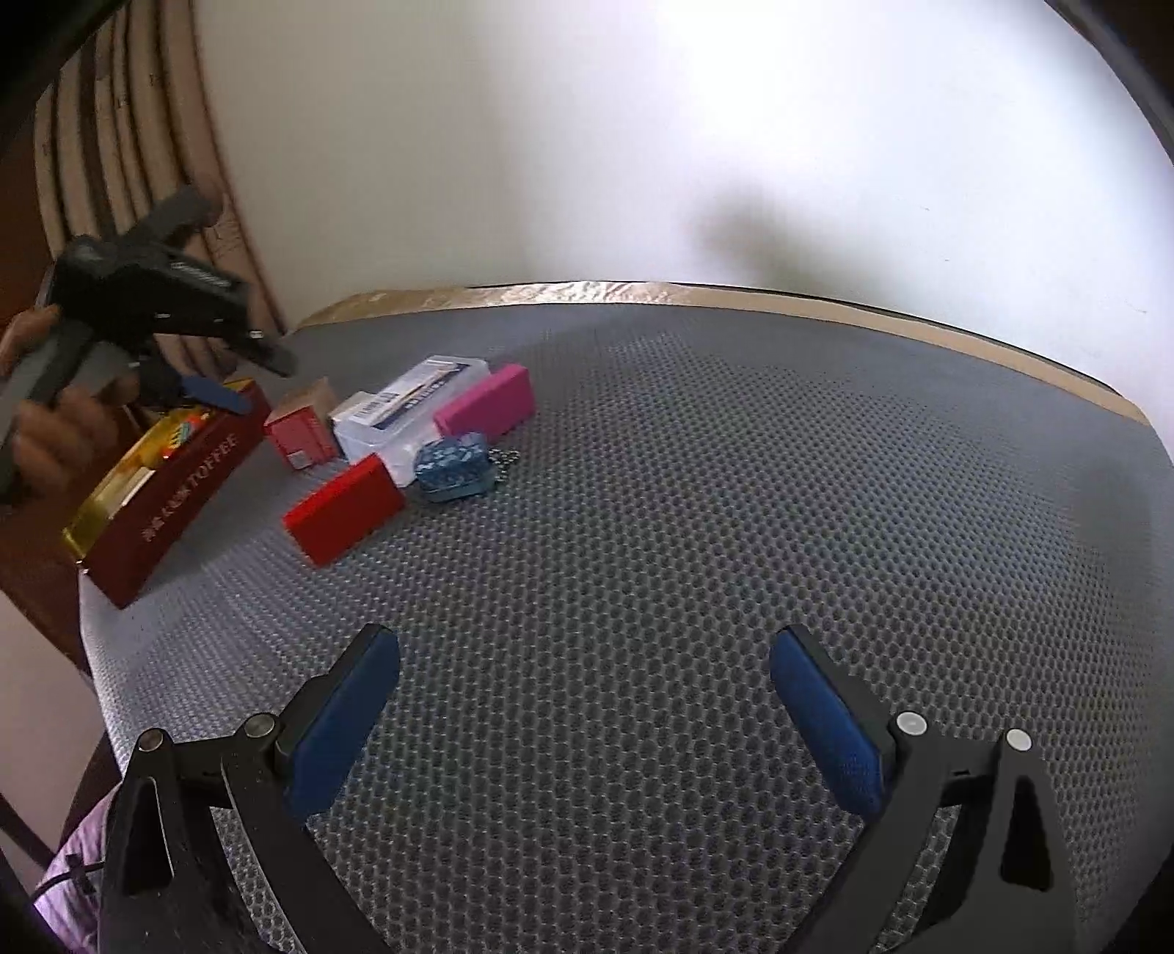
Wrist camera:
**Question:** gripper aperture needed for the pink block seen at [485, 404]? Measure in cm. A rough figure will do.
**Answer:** 3

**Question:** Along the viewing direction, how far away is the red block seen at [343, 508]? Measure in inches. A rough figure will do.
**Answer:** 7

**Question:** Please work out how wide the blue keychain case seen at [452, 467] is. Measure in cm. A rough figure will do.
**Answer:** 3

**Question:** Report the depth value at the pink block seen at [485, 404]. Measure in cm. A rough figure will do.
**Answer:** 21

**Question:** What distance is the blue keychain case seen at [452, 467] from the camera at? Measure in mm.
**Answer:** 182

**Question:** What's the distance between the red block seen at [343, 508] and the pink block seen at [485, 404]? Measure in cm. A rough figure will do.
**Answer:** 8

